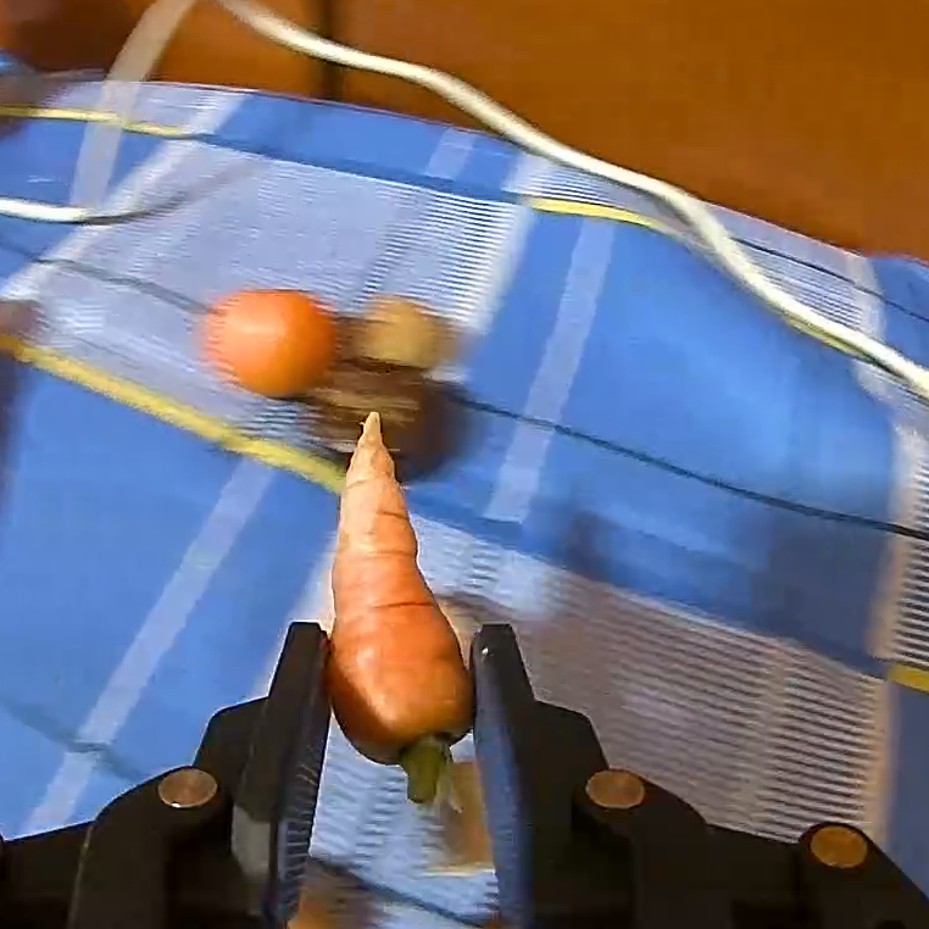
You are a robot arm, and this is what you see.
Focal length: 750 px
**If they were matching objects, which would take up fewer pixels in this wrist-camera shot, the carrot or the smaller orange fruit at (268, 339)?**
the smaller orange fruit

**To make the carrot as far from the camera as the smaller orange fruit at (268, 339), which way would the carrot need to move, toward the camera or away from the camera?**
away from the camera

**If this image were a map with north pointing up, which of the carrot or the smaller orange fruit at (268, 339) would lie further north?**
the smaller orange fruit

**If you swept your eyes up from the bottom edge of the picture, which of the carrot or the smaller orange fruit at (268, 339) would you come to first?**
the carrot

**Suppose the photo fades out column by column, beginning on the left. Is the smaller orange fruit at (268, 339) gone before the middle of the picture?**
yes

